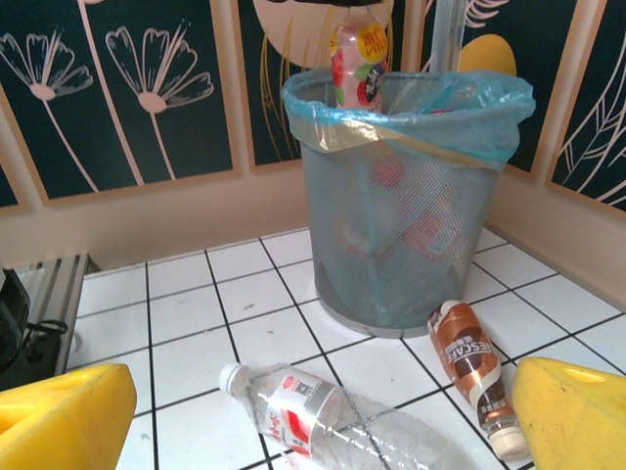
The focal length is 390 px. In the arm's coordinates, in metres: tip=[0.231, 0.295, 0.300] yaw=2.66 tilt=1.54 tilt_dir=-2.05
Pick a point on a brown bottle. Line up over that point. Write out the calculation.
Brown bottle: pixel (469, 366)
Spot straight below the gripper: below the picture
Gap right in the picture ~ 0.153 m
Gap up in the picture ~ 0.219 m
Picture right, in the arm's axes = (cos(yaw), sin(yaw)) = (cos(2.66), sin(2.66)) = (-0.886, 0.463)
Picture up, in the arm's axes = (-sin(yaw), cos(yaw)) = (-0.463, -0.886)
Move = gap right * picture right + gap up * picture up = 0.153 * (-0.886, 0.463) + 0.219 * (-0.463, -0.886) = (-0.237, -0.123) m
Target = tip + move = (0.231, 0.295) + (-0.237, -0.123) = (-0.006, 0.172) m
Length of the move = sqrt((-0.237)**2 + (-0.123)**2) = 0.267 m
Lined up already (within 0.02 m)? 0.267 >= 0.02, so no
